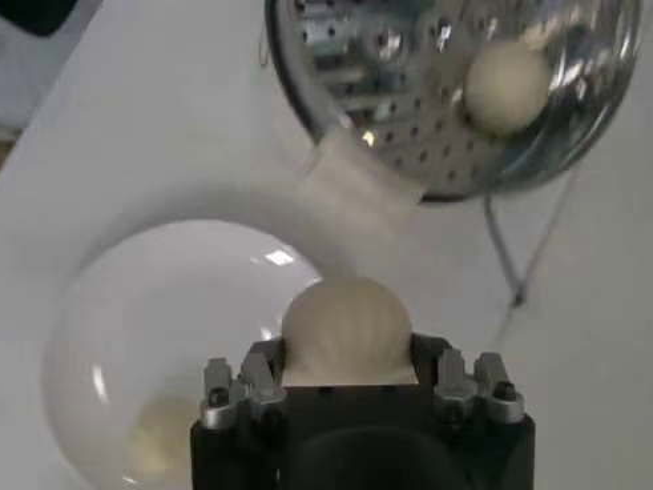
Identify the one closer to the camera: point (277,44) or point (79,105). Format: JSON
Answer: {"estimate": "point (277,44)"}
Tell me the distance between the camera and point (63,345). Use millimeters. Format: JSON
Answer: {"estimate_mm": 432}
I'd like the distance from the camera to point (16,51). Use millimeters. Format: JSON
Answer: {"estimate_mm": 865}
Check whether the distance from the camera to point (579,139) exceeds 600 mm. Format: JSON
Answer: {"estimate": false}
So how far away from us is point (149,135) in this picture, in millimeters? Format: JSON
Answer: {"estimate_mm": 468}
What's the 3D distance point (579,139) to point (256,57), in millimeters? Format: JSON
Answer: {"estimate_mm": 340}
Point (256,57): less than 200 mm from camera? Format: JSON
Answer: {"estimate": false}
Q: distance between point (63,345) and point (16,51), in millimeters? Format: JSON
Answer: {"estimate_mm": 727}
